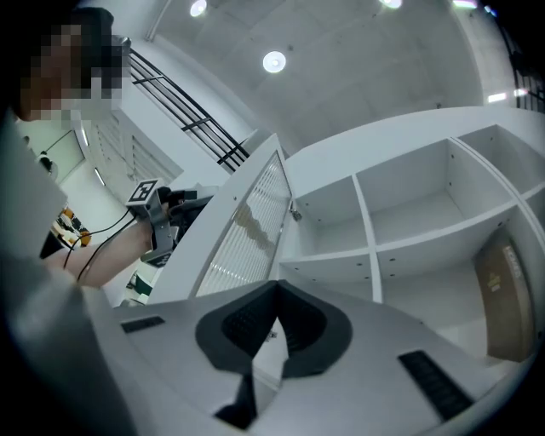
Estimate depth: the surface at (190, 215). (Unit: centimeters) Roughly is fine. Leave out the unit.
20
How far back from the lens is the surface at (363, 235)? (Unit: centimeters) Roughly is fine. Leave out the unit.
50
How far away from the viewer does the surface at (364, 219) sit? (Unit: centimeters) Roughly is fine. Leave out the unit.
29
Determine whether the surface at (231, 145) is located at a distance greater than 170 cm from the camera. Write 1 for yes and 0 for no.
1
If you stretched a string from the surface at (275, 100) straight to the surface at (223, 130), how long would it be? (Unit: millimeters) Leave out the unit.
2701
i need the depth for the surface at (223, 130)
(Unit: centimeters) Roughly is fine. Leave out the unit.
209
